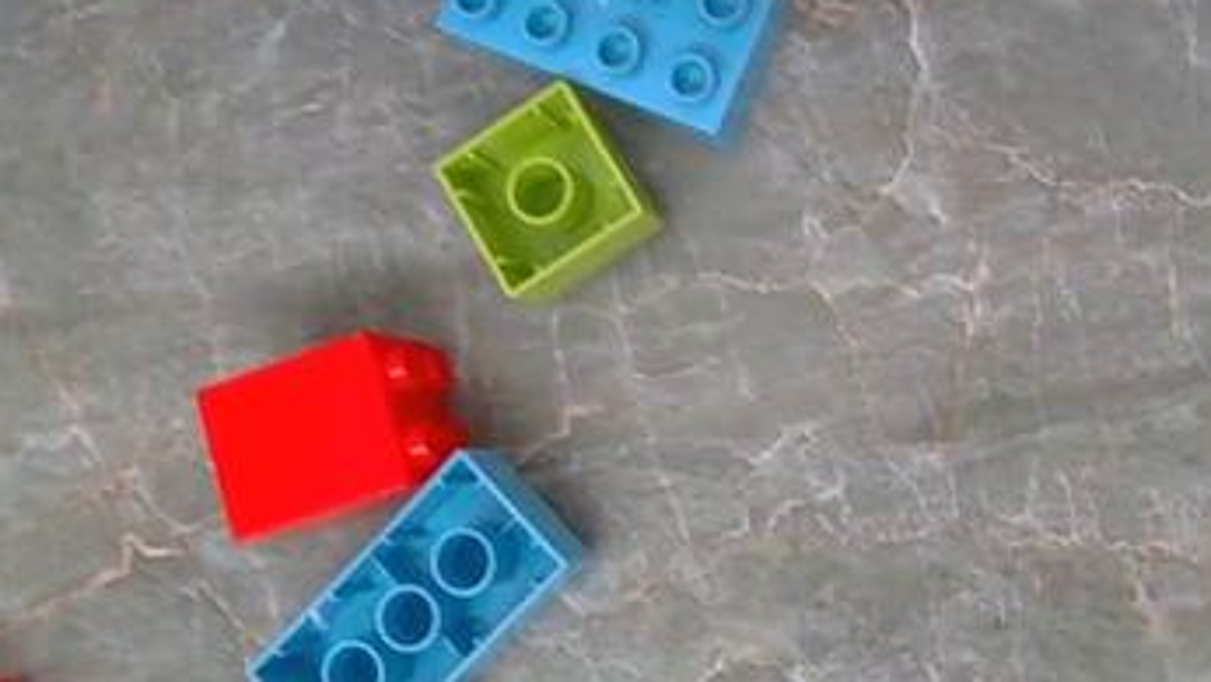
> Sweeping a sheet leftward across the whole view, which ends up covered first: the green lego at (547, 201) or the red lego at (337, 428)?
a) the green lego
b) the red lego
a)
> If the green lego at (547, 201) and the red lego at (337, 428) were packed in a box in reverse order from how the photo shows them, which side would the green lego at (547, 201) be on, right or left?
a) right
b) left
b)
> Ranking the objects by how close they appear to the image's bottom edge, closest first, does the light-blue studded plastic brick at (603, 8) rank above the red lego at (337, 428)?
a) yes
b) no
b)
